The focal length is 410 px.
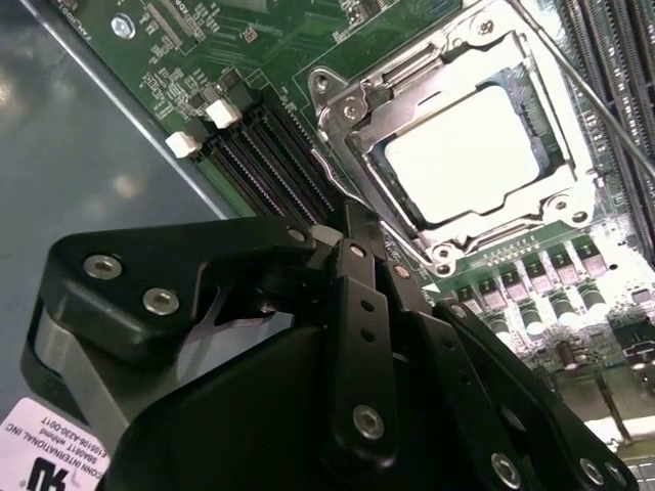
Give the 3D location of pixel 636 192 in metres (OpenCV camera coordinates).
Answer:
(0.113, -0.018, 0.146)

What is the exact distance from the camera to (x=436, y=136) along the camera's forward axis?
138 mm

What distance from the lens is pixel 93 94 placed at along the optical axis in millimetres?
141

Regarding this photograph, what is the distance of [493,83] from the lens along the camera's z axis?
12.7 centimetres

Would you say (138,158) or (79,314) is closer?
(79,314)

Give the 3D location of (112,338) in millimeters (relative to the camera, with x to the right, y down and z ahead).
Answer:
(-36, 16, 67)

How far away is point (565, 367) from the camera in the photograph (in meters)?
0.192

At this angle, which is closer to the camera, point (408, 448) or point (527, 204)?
point (408, 448)

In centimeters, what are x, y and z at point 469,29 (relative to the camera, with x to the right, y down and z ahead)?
(4.3, -6.4, 12.0)

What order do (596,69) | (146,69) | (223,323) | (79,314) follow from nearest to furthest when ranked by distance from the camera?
(79,314)
(223,323)
(596,69)
(146,69)

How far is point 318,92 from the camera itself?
142mm

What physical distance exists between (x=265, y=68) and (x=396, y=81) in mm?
46

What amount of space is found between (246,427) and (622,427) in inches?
8.01

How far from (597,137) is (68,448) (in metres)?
0.180

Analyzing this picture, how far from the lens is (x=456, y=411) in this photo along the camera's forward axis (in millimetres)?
73

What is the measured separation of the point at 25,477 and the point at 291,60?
13.4 cm

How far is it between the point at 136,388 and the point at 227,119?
0.094 meters

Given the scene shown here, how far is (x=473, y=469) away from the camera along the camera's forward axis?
0.063 m

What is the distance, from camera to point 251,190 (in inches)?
6.64

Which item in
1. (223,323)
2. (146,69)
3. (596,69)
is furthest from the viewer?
(146,69)

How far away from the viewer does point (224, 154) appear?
0.159 m

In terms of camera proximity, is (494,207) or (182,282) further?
(494,207)

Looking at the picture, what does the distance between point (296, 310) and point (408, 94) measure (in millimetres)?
79
